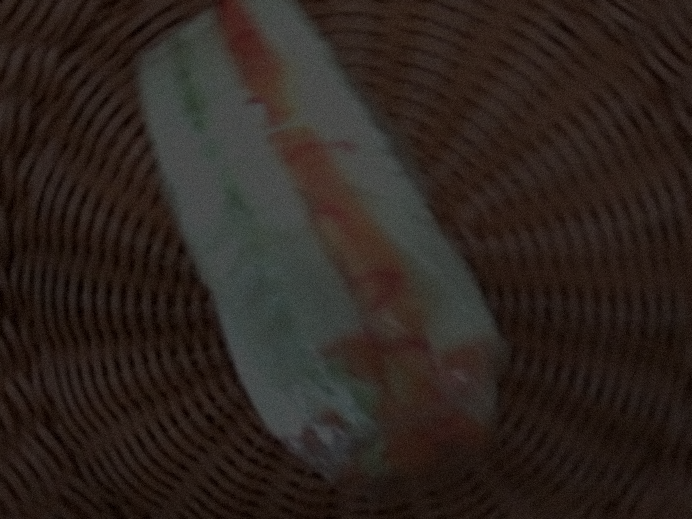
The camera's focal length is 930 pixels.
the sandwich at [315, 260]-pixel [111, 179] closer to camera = the sandwich at [315, 260]
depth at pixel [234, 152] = 23.2 cm
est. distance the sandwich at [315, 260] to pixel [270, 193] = 2.0 cm
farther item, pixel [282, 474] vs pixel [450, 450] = pixel [282, 474]
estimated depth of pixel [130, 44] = 28.3 cm
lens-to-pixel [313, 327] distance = 21.9 cm
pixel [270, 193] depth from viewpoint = 22.6 cm
